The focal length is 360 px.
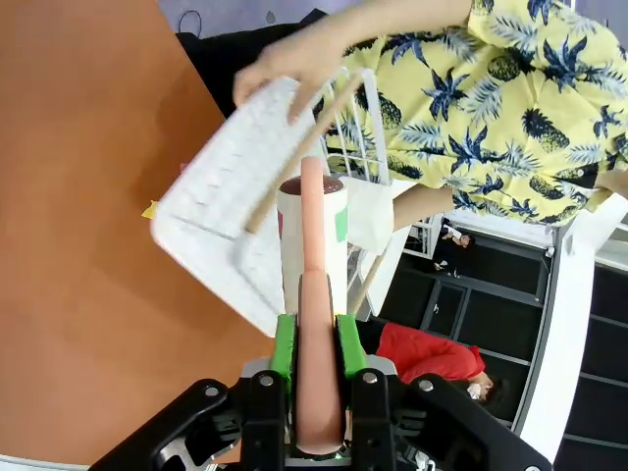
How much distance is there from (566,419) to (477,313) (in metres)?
2.10

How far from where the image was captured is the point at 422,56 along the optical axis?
20.16 inches

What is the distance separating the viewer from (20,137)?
0.26m

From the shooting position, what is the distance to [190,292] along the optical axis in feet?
1.83

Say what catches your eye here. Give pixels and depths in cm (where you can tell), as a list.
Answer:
- roller (314, 236): 16.3 cm
- rack (227, 196)

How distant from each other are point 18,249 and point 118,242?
0.14 m

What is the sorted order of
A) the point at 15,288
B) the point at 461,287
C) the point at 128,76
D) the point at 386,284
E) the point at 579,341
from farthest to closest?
the point at 461,287
the point at 579,341
the point at 386,284
the point at 128,76
the point at 15,288

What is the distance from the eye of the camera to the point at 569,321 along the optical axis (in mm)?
3942

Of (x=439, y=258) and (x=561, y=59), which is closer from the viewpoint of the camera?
(x=561, y=59)

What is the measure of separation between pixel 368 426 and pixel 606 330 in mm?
5736

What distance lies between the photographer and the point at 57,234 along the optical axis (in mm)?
328

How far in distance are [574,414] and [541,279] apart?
2153 millimetres

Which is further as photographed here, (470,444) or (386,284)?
(386,284)

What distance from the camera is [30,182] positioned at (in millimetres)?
285

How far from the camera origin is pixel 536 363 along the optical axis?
399.0 centimetres

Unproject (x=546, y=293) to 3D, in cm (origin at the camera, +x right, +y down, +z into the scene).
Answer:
(351.9, 80.1, 455.0)

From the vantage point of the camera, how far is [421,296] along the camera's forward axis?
5265 millimetres

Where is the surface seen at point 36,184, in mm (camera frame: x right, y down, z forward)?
(-292, -59, 292)
